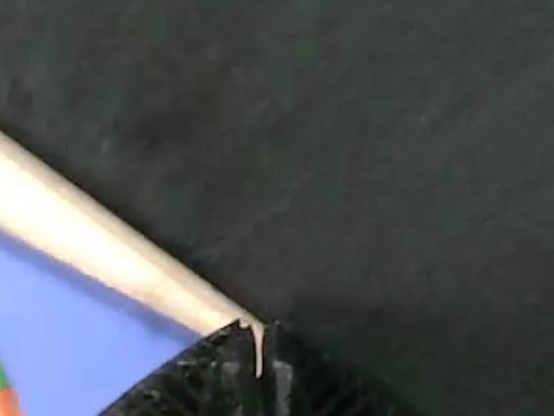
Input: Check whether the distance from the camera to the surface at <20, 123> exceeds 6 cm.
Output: Yep.
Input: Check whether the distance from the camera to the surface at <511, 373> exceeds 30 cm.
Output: Nope.
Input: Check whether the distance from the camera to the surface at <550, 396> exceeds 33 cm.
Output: Nope.
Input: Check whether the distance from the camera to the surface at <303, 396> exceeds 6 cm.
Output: Yep.
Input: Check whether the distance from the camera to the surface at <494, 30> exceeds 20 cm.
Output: Nope.
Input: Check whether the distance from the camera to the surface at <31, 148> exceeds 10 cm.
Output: Yep.
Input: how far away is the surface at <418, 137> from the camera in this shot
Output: 12.9 cm.
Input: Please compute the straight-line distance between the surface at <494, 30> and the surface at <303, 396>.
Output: 7.2 cm.
